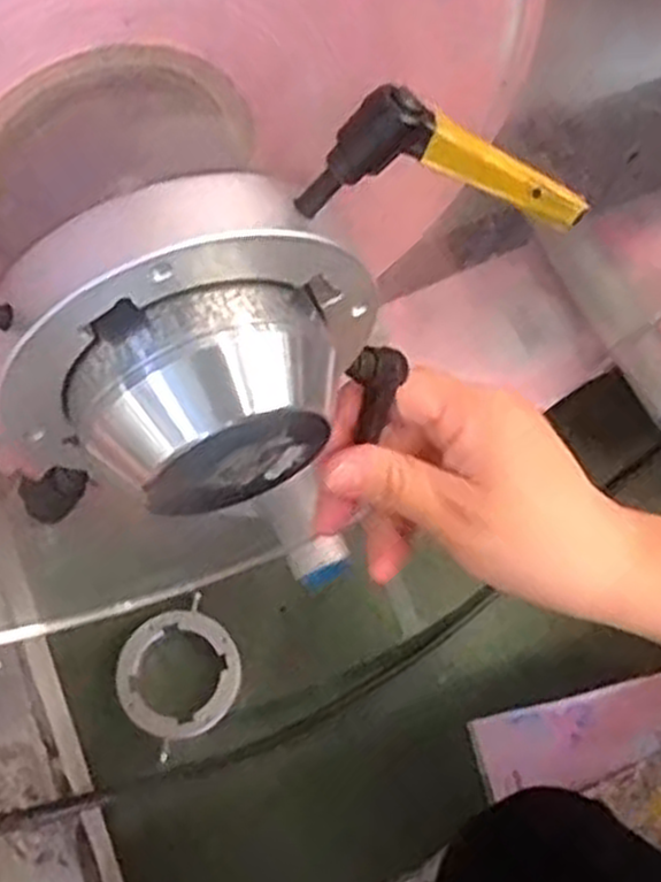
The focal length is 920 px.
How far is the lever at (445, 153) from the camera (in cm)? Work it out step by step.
Edges: (293, 200), (588, 212)
True span ≈ 6.8 cm
Span in pixels = √((588 - 293)² + (212 - 200)²) = 295 px
Depth = focal length × true span / span in pixels = 920 × 6.8 / 295 = 21.2 cm
